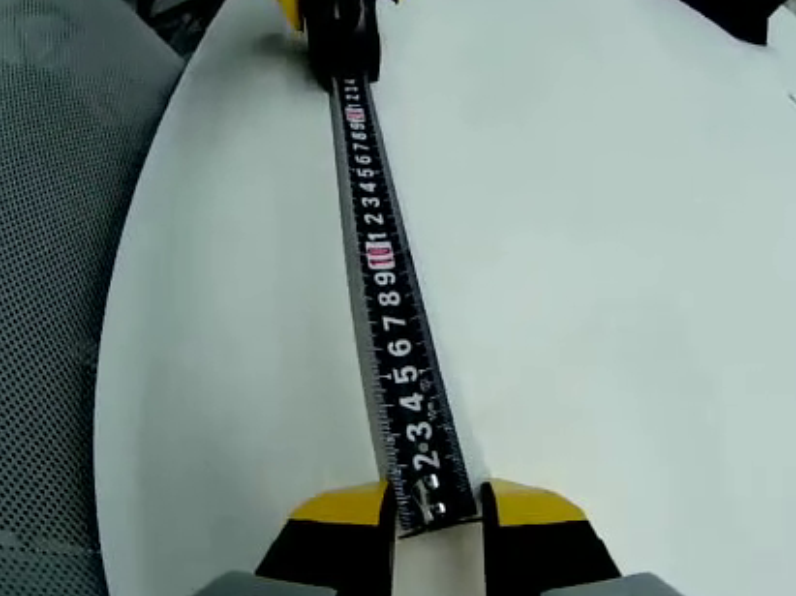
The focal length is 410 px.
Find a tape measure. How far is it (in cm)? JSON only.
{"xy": [407, 401], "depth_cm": 13.5}
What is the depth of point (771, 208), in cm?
18.6
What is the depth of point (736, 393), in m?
0.136
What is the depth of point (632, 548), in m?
0.111
